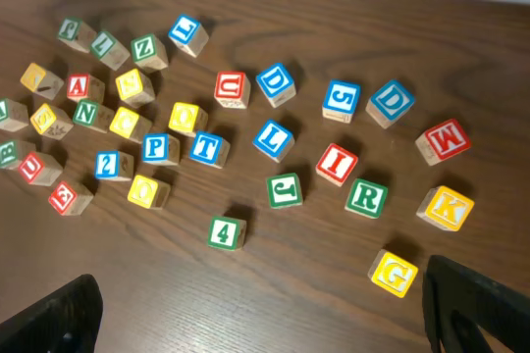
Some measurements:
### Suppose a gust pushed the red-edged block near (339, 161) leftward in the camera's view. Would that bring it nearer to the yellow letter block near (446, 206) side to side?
no

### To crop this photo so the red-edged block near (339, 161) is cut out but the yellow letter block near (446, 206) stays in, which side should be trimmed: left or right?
left

